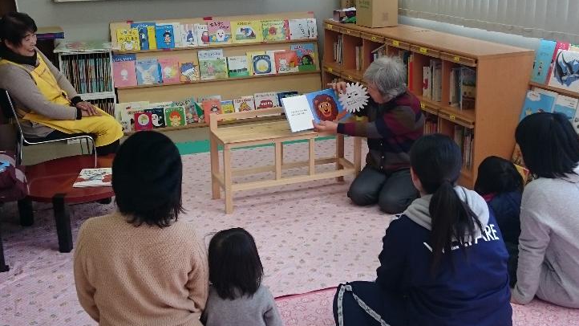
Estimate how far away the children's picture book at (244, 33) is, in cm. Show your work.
Edges: (231, 31), (261, 31)
Real span ≈ 28.3 cm
Span in the image = 261 - 231 = 30 px
Focal length ≈ 670 px
Distance from the camera = focal length · real span / span in the image = 670 · 28.3 / 30 = 632.0 cm
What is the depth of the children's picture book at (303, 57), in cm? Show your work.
Edges: (289, 58), (318, 58)
Real span ≈ 27.6 cm
Span in the image = 318 - 289 = 29 px
Distance from the camera = focal length · real span / span in the image = 670 · 27.6 / 29 = 637.7 cm
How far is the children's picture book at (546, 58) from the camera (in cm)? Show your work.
Edges: (548, 40), (537, 83)
Real span ≈ 26.9 cm
Span in the image = √((548 - 537)² + (83 - 40)²) = 44 px
Distance from the camera = focal length · real span / span in the image = 670 · 26.9 / 44 = 409.6 cm
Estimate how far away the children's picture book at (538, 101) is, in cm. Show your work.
Edges: (523, 103), (555, 103)
Real span ≈ 19.2 cm
Span in the image = 555 - 523 = 32 px
Distance from the camera = focal length · real span / span in the image = 670 · 19.2 / 32 = 402.0 cm
